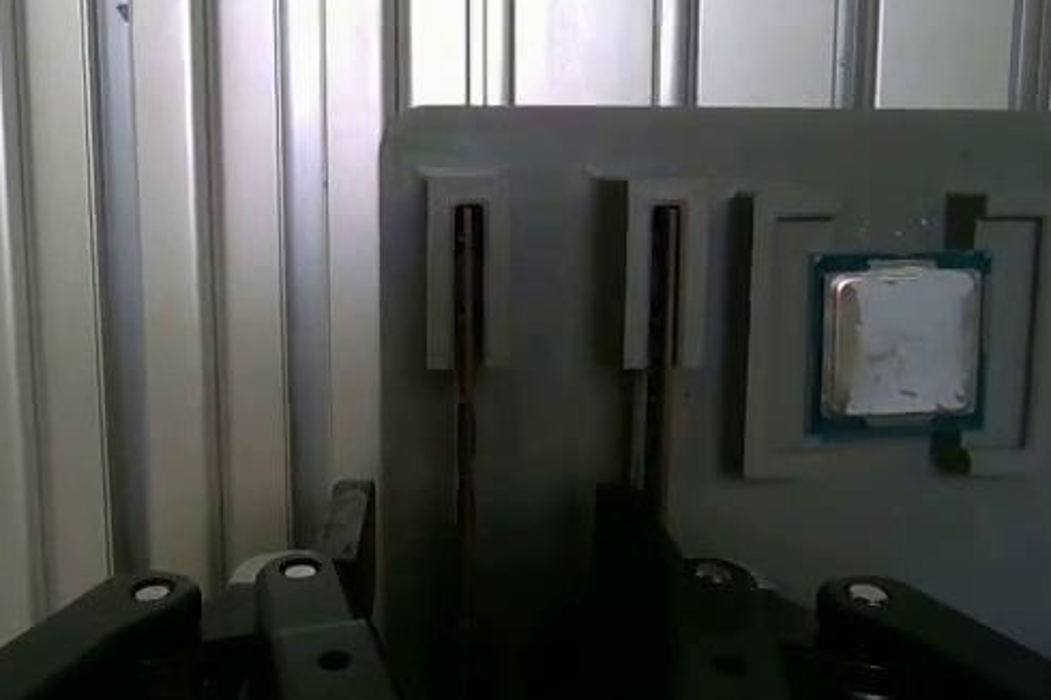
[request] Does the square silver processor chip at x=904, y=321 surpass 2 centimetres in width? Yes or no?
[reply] Yes
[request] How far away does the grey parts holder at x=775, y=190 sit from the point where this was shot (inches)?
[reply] Roughly 6.7 inches from the viewpoint.
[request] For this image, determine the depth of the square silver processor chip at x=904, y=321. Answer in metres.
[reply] That's 0.165 metres.
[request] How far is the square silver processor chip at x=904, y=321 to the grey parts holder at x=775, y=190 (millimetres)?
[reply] Straight line: 36 millimetres.
